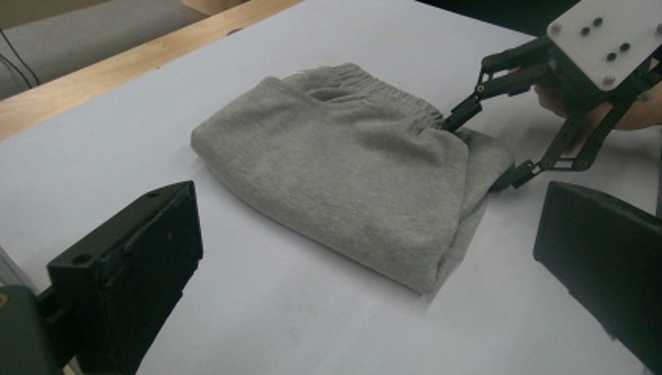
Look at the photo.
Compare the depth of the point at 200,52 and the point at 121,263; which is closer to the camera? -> point at 121,263
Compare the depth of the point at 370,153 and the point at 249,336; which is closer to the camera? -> point at 249,336
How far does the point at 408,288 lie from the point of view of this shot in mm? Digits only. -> 231
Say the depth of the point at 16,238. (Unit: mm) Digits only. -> 241
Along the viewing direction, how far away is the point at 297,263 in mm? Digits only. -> 239
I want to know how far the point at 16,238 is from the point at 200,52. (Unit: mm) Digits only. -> 279
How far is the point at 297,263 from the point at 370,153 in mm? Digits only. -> 114
